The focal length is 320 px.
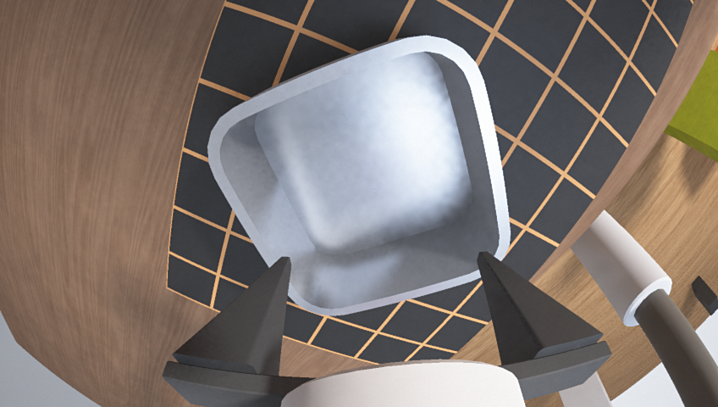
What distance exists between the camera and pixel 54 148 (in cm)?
21.7

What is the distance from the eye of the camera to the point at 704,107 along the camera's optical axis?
2.104 feet

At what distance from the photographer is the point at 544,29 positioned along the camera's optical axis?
0.560 feet

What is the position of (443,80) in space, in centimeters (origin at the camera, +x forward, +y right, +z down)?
(19.1, 5.5, -7.9)

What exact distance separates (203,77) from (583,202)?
0.325m

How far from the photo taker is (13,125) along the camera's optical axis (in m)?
0.201

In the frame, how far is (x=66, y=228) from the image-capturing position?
26.6 centimetres

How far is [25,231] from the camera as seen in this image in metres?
0.275

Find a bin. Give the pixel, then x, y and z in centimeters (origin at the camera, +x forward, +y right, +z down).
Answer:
(369, 175), at (22.5, 0.8, -2.0)

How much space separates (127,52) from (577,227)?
1.355ft

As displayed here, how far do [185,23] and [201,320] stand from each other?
0.304m

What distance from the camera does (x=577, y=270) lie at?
1.438 metres

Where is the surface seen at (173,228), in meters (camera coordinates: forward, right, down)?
(0.257, -0.169, 0.023)

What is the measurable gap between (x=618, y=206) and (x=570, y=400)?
4.969 feet

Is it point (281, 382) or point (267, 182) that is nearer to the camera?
point (281, 382)

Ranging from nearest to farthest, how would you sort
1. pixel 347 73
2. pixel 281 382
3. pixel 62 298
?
pixel 281 382
pixel 347 73
pixel 62 298

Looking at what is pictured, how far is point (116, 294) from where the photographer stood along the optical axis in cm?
31.3

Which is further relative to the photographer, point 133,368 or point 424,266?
point 133,368
